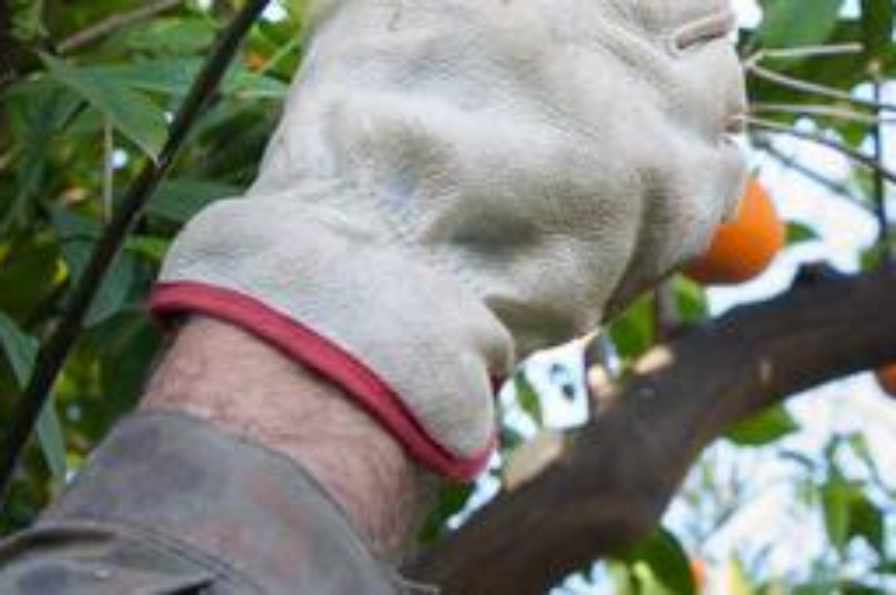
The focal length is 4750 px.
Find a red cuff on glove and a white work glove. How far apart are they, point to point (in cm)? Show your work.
Red cuff on glove: pixel (320, 365), depth ≈ 130.4 cm
White work glove: pixel (484, 152), depth ≈ 135.6 cm
Gap across the image ≈ 6.8 cm
Depth gap = 135.6 - 130.4 = 5.2 cm
Total distance = √(gap across the image² + depth gap²) = √(6.8² + 5.2²) = 8.6 cm
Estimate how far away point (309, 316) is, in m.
1.306
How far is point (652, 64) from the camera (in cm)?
141.5
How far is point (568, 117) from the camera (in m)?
1.377
